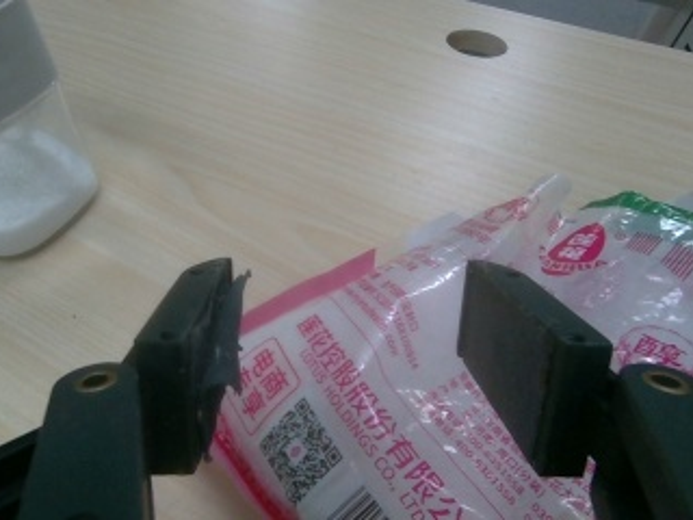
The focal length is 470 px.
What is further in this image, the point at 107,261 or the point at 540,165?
the point at 540,165

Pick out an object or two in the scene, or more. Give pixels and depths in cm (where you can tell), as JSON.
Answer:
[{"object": "QR code", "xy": [297, 447], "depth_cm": 12.9}, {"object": "crinkly pink-and-clear bag", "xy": [453, 358]}]

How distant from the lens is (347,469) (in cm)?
12.0

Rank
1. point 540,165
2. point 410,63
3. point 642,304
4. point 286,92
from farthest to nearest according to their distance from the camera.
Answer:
point 410,63 > point 286,92 > point 540,165 > point 642,304

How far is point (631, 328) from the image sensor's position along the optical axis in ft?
0.498

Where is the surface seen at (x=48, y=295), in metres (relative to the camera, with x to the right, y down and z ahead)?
(-0.137, 0.016, 0.204)

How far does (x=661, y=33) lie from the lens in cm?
144.4

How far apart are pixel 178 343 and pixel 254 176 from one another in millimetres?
214

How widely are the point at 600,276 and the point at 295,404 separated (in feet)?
0.371

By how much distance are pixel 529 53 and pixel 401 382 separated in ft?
1.184

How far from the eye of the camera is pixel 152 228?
23.6 cm

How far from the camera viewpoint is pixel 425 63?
37.5 centimetres

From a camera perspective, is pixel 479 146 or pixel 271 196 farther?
pixel 479 146

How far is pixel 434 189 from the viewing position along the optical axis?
0.276 metres

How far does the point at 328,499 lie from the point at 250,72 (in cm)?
31.1

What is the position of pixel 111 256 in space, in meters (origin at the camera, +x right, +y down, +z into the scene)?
(-0.116, -0.002, 0.222)

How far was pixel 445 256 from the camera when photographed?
166 mm

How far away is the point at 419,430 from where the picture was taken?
0.126 meters
